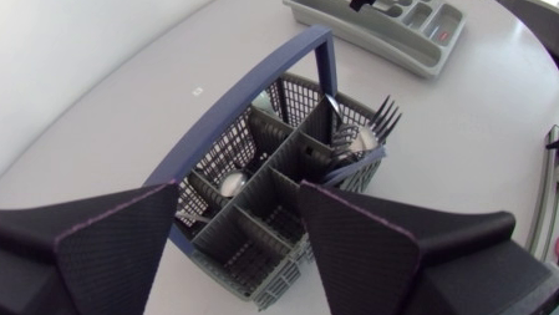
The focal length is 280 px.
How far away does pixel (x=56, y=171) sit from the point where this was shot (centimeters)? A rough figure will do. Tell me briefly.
Close to 44 cm.
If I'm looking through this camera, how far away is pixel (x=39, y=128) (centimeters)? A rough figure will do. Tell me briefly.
Close to 50 cm.
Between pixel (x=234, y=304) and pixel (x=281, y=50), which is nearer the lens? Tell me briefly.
pixel (x=281, y=50)
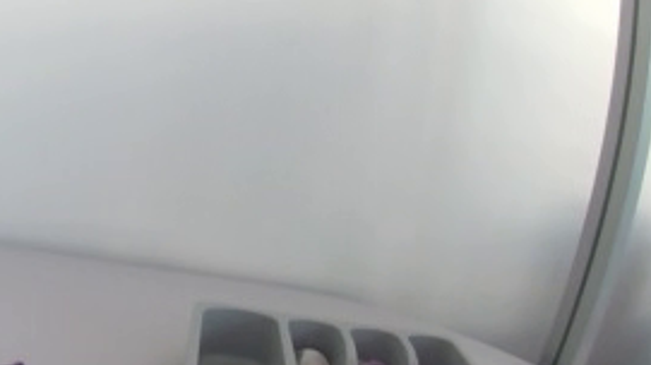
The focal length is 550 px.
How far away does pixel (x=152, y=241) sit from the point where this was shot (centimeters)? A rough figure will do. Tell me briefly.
Close to 77 cm.
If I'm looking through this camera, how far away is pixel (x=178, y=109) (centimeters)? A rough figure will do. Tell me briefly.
Close to 75 cm.
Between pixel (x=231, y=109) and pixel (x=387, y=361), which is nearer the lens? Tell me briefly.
pixel (x=387, y=361)
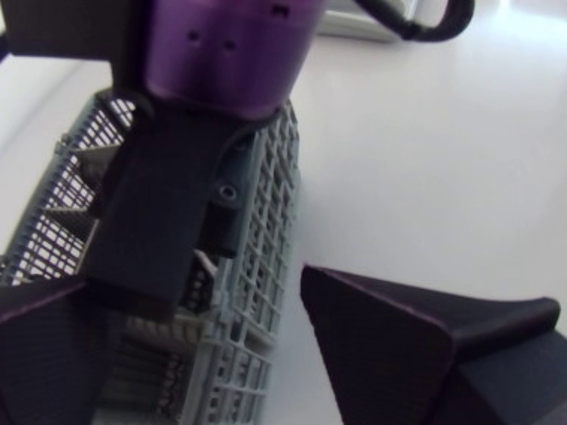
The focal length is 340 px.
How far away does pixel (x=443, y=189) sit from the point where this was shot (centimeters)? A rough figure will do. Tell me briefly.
Close to 25 cm.
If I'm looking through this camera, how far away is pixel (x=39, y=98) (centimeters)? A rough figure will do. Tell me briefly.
Close to 52 cm.
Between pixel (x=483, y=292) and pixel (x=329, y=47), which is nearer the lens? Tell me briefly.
pixel (x=483, y=292)
